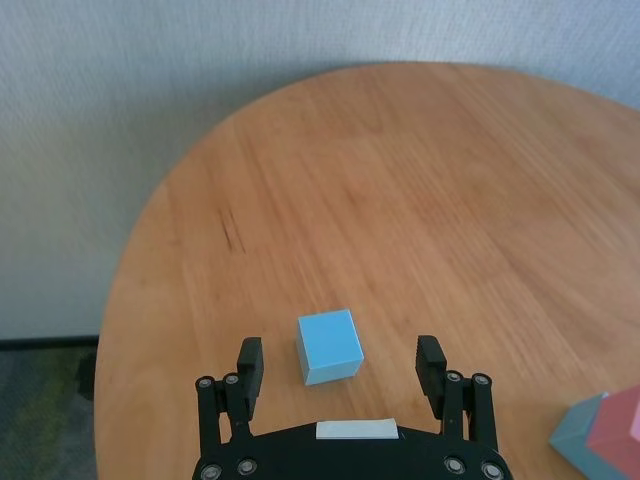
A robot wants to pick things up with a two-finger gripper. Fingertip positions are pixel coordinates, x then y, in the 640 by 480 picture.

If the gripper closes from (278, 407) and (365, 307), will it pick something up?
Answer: Yes

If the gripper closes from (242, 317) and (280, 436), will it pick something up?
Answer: No

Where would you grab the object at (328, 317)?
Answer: [[281, 361], [367, 345]]

